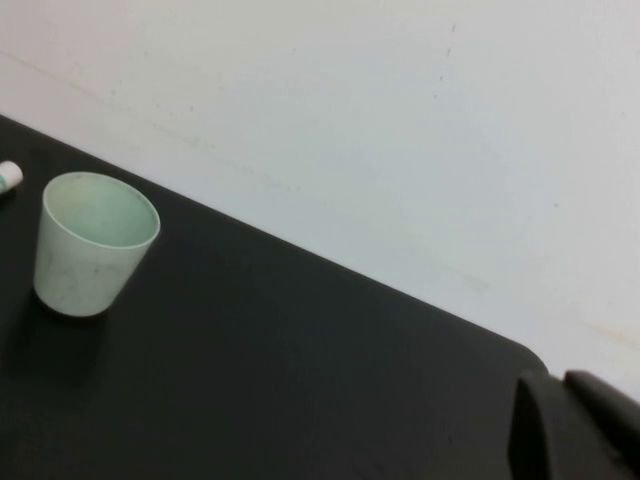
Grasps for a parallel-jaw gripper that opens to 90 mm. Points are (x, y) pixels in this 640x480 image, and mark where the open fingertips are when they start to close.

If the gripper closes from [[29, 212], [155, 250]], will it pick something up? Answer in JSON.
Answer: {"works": true}

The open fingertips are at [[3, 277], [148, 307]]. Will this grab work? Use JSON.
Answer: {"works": false, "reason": "slips"}

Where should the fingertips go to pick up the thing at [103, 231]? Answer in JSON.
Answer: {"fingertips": [[27, 217], [154, 259]]}

